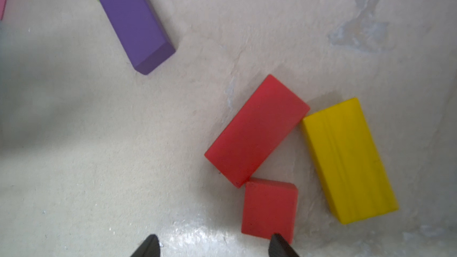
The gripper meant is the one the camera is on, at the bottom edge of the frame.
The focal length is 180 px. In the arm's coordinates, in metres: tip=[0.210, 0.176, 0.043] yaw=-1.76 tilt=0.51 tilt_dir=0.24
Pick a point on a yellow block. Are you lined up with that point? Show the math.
Yellow block: pixel (359, 194)
Going straight down, the gripper lands at: (226, 220)
Error right in the image ≈ 0.075 m
Error up in the image ≈ 0.027 m
Image right, in the arm's axes = (cos(yaw), sin(yaw)) = (cos(-1.76), sin(-1.76)) = (-0.188, -0.982)
Image up, in the arm's axes = (-sin(yaw), cos(yaw)) = (0.982, -0.188)
Move = error right * image right + error up * image up = 0.075 * (-0.188, -0.982) + 0.027 * (0.982, -0.188) = (0.012, -0.079) m
Target = tip + move = (0.210, 0.176) + (0.012, -0.079) = (0.222, 0.097) m
Length of the move = sqrt(0.012^2 + (-0.079)^2) = 0.080 m
Lined up (within 0.02 m)? 0.080 >= 0.02, so no
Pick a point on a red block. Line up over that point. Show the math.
Red block: pixel (273, 110)
Going straight down, the gripper lands at: (226, 220)
Error right in the image ≈ 0.030 m
Error up in the image ≈ 0.070 m
Image right, in the arm's axes = (cos(yaw), sin(yaw)) = (cos(-1.76), sin(-1.76)) = (-0.188, -0.982)
Image up, in the arm's axes = (-sin(yaw), cos(yaw)) = (0.982, -0.188)
Move = error right * image right + error up * image up = 0.030 * (-0.188, -0.982) + 0.070 * (0.982, -0.188) = (0.063, -0.043) m
Target = tip + move = (0.210, 0.176) + (0.063, -0.043) = (0.273, 0.133) m
Length of the move = sqrt(0.063^2 + (-0.043)^2) = 0.076 m
Lined up already (within 0.02 m)? 0.076 >= 0.02, so no
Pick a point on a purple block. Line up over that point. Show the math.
Purple block: pixel (148, 47)
Going straight down, the gripper lands at: (226, 220)
Error right in the image ≈ -0.051 m
Error up in the image ≈ 0.111 m
Image right, in the arm's axes = (cos(yaw), sin(yaw)) = (cos(-1.76), sin(-1.76)) = (-0.188, -0.982)
Image up, in the arm's axes = (-sin(yaw), cos(yaw)) = (0.982, -0.188)
Move = error right * image right + error up * image up = -0.051 * (-0.188, -0.982) + 0.111 * (0.982, -0.188) = (0.119, 0.029) m
Target = tip + move = (0.210, 0.176) + (0.119, 0.029) = (0.329, 0.205) m
Length of the move = sqrt(0.119^2 + 0.029^2) = 0.122 m
Lined up already (within 0.02 m)? 0.122 >= 0.02, so no
